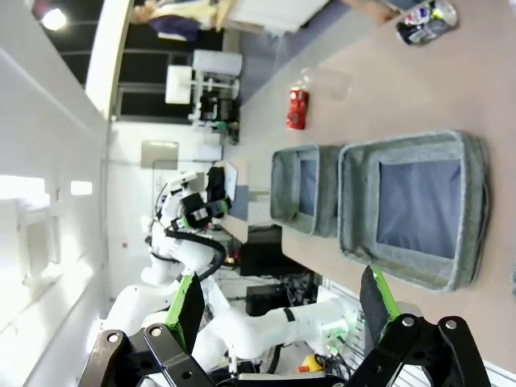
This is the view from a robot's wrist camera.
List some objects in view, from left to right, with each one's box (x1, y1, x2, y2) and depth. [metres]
gray fabric basket: [270, 144, 342, 237], 0.882 m
clear plastic cup: [298, 68, 351, 101], 0.673 m
gray fabric basket: [338, 131, 489, 292], 0.470 m
black soda can: [396, 0, 458, 45], 0.357 m

